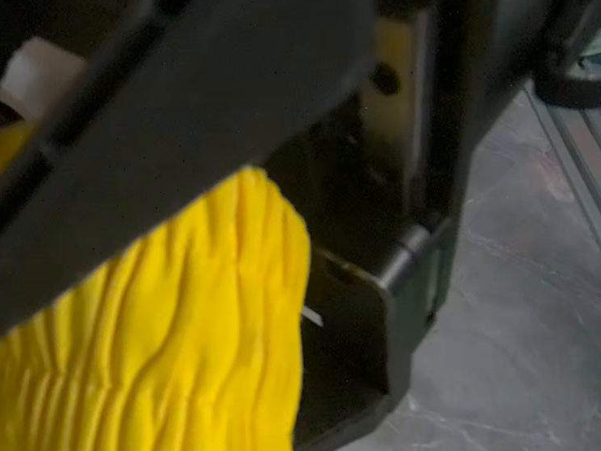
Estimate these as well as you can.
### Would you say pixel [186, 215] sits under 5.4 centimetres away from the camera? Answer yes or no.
No

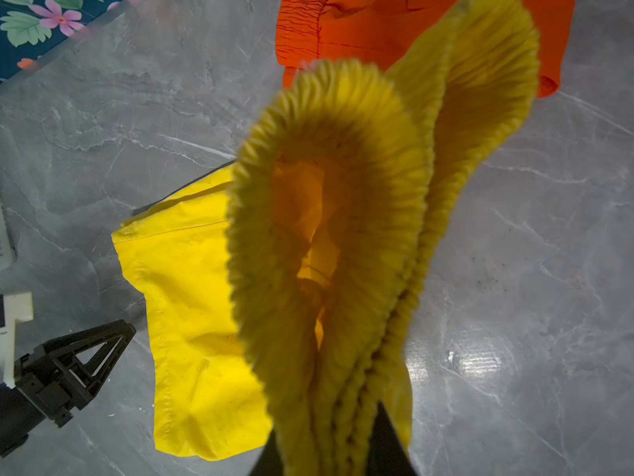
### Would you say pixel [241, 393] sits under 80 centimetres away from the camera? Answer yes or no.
Yes

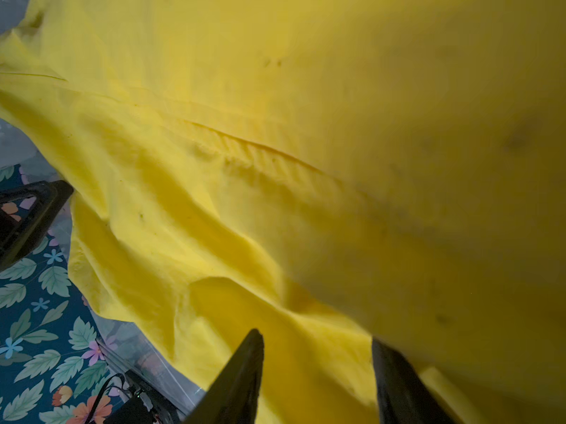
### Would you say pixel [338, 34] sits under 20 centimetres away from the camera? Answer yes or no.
Yes

